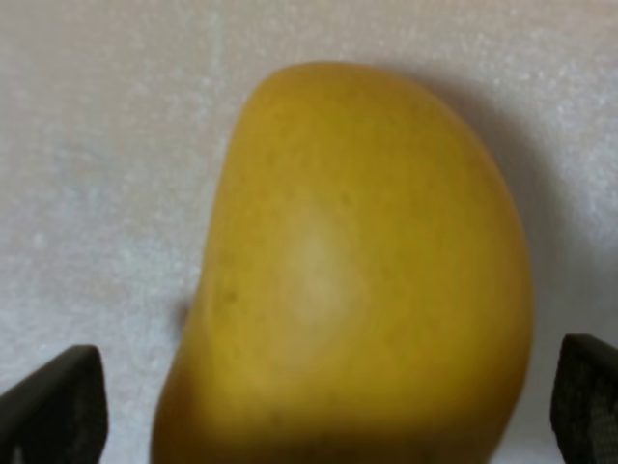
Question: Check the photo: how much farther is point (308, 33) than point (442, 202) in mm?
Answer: 35 mm

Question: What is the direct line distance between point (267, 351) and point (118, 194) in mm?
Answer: 66 mm

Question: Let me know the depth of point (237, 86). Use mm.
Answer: 116 mm

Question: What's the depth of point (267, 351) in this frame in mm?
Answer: 78 mm

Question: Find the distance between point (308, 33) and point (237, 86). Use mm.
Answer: 17 mm

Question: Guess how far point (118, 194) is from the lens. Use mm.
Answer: 127 mm

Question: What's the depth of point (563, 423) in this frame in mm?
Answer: 113 mm

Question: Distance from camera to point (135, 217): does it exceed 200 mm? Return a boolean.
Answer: false

